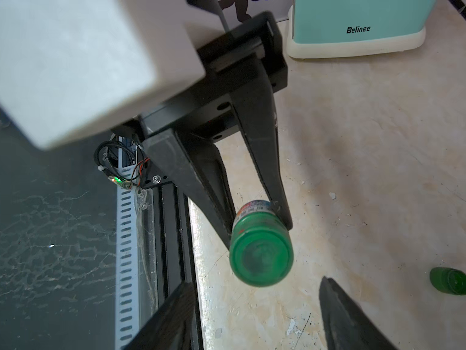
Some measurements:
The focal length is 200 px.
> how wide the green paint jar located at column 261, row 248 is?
Roughly 1.2 inches.
